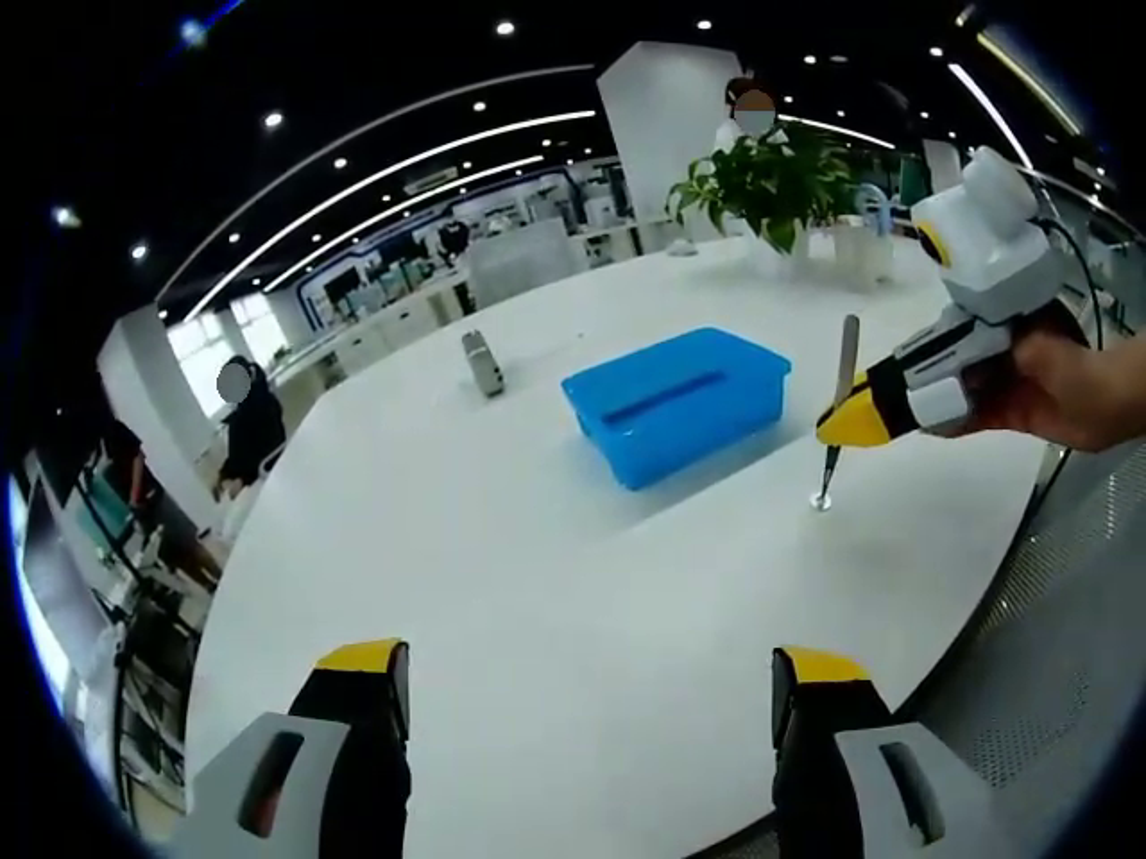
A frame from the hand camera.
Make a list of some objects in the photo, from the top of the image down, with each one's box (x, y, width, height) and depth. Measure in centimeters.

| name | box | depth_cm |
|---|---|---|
| green potted plant | [666, 123, 188, 133] | 46.4 |
| computer monitor | [324, 268, 38, 36] | 357.3 |
| blue plastic box | [562, 327, 229, 163] | 35.2 |
| small grey device | [462, 331, 43, 66] | 46.5 |

